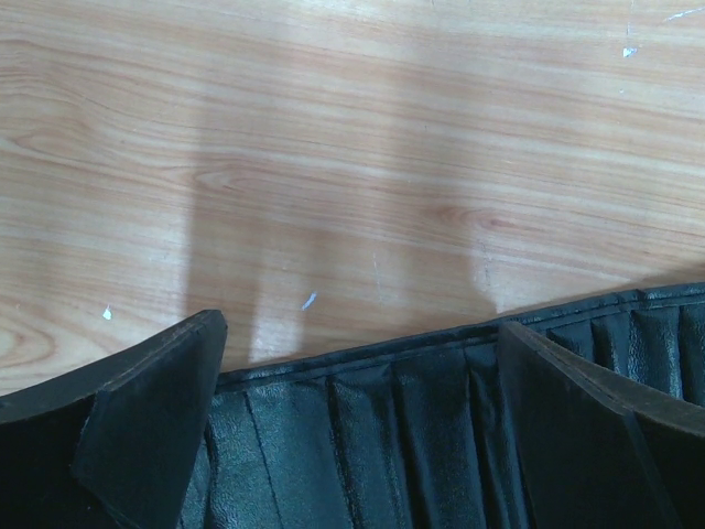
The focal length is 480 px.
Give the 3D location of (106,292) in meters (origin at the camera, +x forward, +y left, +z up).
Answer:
(0.151, 0.078, -0.009)

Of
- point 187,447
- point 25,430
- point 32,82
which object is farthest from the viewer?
point 32,82

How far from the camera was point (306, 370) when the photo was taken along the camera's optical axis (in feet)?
0.51

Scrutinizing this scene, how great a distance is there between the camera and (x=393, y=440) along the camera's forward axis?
0.518 ft

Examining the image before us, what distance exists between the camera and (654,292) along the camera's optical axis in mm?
154

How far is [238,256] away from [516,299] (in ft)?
0.30

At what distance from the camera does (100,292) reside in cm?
15.1

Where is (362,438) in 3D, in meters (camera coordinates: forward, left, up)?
(0.158, -0.003, -0.058)

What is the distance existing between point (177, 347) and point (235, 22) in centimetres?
9.5

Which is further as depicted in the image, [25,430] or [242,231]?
[242,231]

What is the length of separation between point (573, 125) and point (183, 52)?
121 millimetres

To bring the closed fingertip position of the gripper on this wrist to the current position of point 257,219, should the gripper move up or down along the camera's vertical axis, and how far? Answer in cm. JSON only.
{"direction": "up", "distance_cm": 3.4}

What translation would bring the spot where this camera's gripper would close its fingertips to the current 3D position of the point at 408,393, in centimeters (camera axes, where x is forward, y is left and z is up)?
(0.7, -1.6, -2.3)

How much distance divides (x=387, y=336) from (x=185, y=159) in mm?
84

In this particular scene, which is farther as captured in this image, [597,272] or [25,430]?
[597,272]

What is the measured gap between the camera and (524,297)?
0.15 m

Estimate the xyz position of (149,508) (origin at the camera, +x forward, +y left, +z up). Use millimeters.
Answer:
(99, 43, -51)

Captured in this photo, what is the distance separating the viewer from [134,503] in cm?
9.3

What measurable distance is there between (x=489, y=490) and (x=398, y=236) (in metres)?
0.09

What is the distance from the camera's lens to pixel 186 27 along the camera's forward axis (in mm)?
140

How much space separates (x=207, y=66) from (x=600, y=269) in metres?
0.14

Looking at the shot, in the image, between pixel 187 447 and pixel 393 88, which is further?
pixel 393 88

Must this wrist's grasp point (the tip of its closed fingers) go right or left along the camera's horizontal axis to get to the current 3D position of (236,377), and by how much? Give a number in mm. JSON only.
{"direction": "left", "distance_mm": 40}

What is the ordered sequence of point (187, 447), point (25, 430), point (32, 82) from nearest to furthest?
point (25, 430), point (187, 447), point (32, 82)

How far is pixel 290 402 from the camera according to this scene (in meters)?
0.16

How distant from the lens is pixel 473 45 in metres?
0.14

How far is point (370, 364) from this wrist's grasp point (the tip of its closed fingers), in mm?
15
